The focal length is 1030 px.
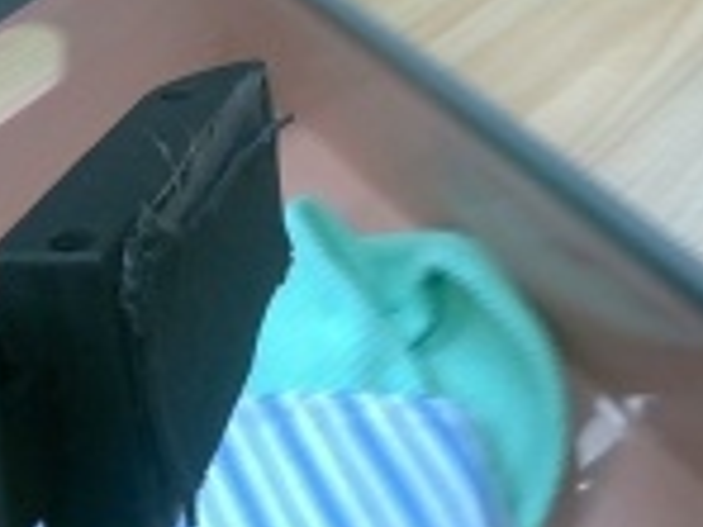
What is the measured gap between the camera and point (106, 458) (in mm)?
81

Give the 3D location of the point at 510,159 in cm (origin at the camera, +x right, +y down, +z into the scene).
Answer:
(3.4, -2.2, 21.5)

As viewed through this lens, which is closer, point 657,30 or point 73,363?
point 73,363

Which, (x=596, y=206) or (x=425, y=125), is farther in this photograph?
(x=425, y=125)

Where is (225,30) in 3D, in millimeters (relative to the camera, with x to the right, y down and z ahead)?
(-39, -75, 335)

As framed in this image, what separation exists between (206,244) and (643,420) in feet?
0.633

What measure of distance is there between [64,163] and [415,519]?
17.1 cm

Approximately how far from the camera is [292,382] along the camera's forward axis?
0.269m

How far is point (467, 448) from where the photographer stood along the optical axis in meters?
0.250

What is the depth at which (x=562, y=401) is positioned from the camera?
250 mm

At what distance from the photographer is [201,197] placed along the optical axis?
0.090 meters

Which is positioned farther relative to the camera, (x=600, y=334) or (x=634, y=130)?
(x=634, y=130)

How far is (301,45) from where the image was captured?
29.3 cm

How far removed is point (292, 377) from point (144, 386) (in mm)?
191

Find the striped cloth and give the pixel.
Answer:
(311, 524)

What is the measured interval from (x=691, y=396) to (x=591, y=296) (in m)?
0.031

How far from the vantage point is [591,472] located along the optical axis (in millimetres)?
257

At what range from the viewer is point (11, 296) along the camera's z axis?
0.077 metres
